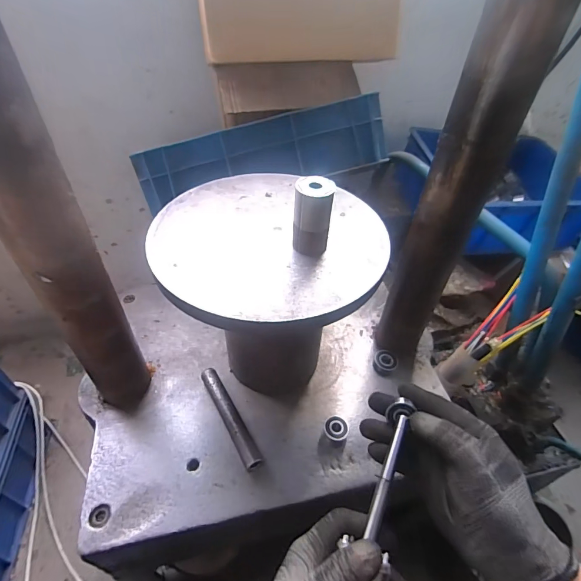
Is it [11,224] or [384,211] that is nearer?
[11,224]

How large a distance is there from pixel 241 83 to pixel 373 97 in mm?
216

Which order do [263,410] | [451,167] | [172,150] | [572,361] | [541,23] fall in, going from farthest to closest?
[572,361], [172,150], [263,410], [451,167], [541,23]

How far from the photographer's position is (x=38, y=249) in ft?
0.962

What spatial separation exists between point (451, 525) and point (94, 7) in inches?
35.44

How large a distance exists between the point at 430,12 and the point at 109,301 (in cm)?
82.0

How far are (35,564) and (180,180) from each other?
2.494ft

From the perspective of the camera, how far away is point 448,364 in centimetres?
55.7

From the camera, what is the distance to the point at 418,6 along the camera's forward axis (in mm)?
730

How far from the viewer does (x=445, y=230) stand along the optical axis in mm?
387

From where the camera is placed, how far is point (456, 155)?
33.5 centimetres

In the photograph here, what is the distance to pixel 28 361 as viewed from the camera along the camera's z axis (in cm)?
100.2

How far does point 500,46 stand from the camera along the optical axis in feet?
0.902

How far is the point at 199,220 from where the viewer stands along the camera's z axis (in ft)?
1.376

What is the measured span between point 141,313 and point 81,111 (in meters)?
0.460

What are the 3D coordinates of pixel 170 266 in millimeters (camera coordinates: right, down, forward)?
(-118, -24, 357)

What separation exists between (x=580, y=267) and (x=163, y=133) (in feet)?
2.649

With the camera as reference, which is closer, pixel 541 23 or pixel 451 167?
pixel 541 23

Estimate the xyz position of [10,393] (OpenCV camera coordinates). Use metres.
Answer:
(-0.573, 0.210, 0.744)

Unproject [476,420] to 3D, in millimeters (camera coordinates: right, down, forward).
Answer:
(165, 116, 321)

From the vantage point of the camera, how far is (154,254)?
1.206ft

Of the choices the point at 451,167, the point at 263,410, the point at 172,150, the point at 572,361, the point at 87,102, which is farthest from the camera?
the point at 572,361

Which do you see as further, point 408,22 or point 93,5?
point 408,22
